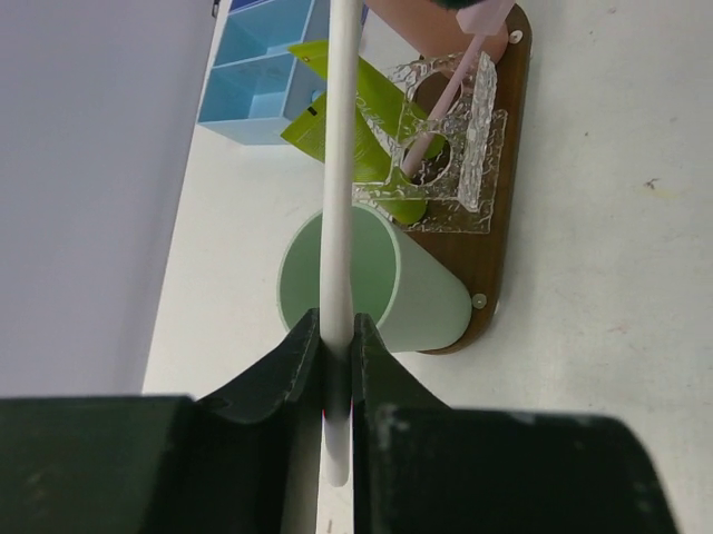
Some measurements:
[request] The point at x=160, y=194 — depth (centimetres)? Write numbers in words.
[reply] sixty-eight centimetres
[request] Estimate the camera's range to the point at x=702, y=432. Give it in centimetres. Write numbers in words.
[reply] twenty-five centimetres
[request] Could you estimate how far the point at x=343, y=318 is from the camera (centimetres)? Write numbers in words.
[reply] eleven centimetres
[request] What's the distance to the point at x=60, y=437 from the camera position (centimetres)? Write numbers in words.
[reply] three centimetres
[request] Tell me the distance from the camera to the point at x=653, y=261. Give it in centimetres. Write numbers in words.
[reply] twenty-nine centimetres
[request] Between the point at x=60, y=437 and the point at x=702, y=432, what's the distance (centimetres)? Write numbers in words.
[reply] thirty-three centimetres
